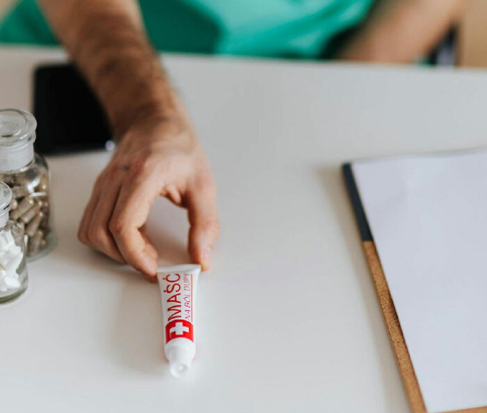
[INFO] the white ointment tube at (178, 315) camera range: 74 cm
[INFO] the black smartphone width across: 6 cm
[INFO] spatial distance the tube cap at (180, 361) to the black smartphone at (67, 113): 32 cm
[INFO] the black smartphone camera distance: 93 cm
